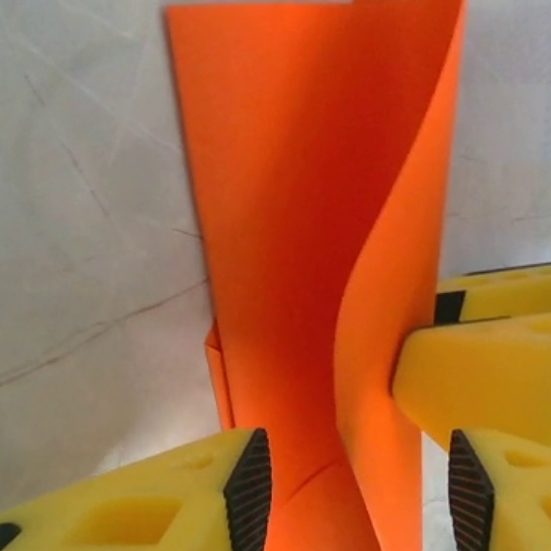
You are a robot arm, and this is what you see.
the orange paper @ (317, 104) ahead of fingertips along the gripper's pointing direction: 0.048 metres
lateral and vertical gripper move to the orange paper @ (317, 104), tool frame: 0.008 metres left, 0.044 metres up
